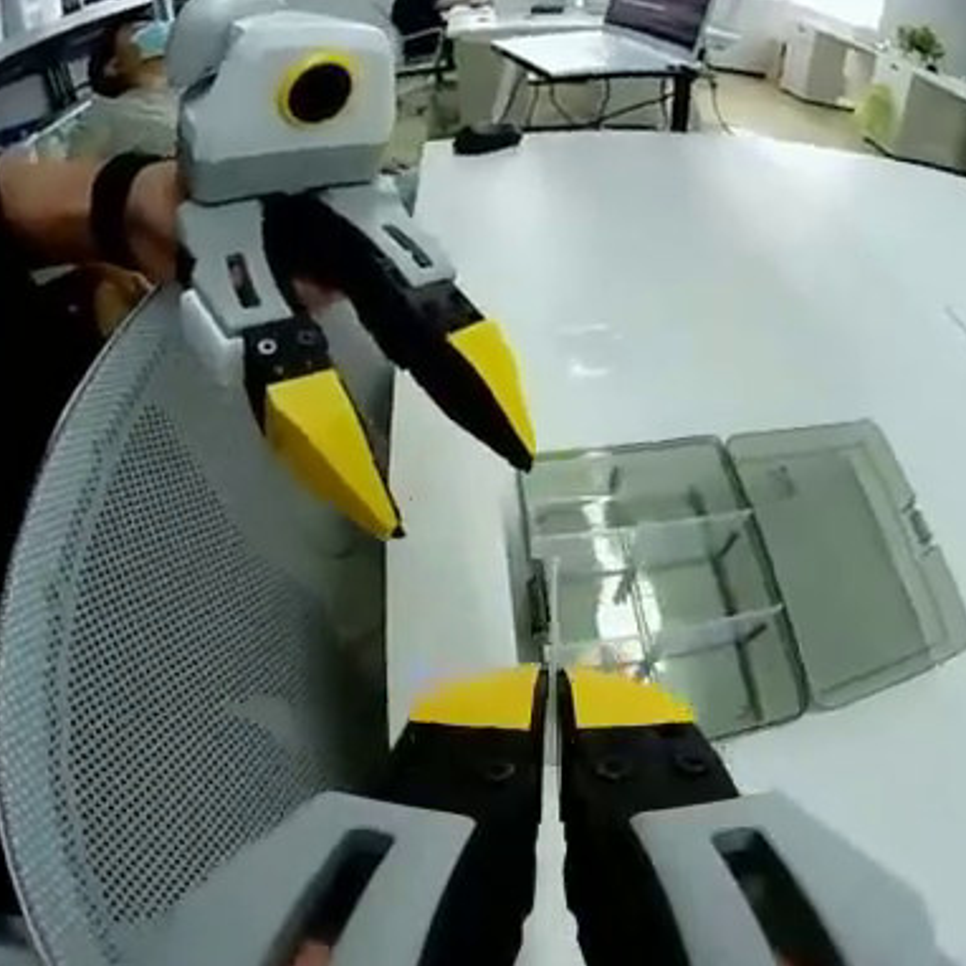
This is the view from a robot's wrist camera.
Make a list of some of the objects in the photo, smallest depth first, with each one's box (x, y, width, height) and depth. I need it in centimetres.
black computer mouse: [453, 124, 70, 33], 66.4 cm
white desk: [445, 8, 291, 118], 207.6 cm
white desk: [779, 20, 98, 89], 313.0 cm
gray mesh chair: [374, 5, 81, 132], 382.0 cm

